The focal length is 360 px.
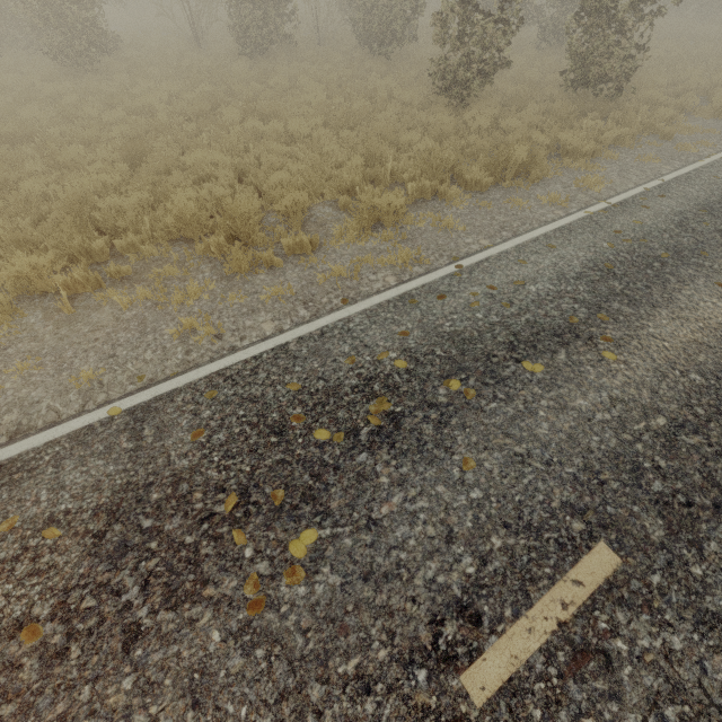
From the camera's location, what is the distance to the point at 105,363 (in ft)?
14.6

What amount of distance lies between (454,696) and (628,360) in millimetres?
3726

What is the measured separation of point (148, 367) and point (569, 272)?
5888mm

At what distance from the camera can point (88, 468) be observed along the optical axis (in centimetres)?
333

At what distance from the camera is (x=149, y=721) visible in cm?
218

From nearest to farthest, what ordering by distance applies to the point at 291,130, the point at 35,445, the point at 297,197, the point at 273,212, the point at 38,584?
the point at 38,584 → the point at 35,445 → the point at 297,197 → the point at 273,212 → the point at 291,130

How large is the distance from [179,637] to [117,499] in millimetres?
1294

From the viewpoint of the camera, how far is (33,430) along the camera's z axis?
3.78m

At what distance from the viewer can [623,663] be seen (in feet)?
7.70

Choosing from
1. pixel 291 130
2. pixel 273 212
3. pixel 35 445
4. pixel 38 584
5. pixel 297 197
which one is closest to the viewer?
pixel 38 584

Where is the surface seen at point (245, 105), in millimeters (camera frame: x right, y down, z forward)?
(-3291, -7272, 10273)

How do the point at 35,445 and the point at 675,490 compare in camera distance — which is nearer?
the point at 675,490

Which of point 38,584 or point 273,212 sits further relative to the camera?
point 273,212

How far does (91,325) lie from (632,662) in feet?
21.2

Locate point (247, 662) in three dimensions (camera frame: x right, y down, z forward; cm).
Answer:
(-74, 197, 236)

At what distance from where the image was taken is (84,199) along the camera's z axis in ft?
23.5

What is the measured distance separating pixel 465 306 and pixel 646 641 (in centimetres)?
359

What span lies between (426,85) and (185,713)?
16.5 meters

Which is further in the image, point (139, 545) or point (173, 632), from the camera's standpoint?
point (139, 545)

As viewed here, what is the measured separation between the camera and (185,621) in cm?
251

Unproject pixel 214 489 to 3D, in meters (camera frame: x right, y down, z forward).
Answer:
(-1.28, 1.12, 3.16)

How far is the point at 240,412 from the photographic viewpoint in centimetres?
372

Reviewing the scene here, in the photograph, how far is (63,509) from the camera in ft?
10.1
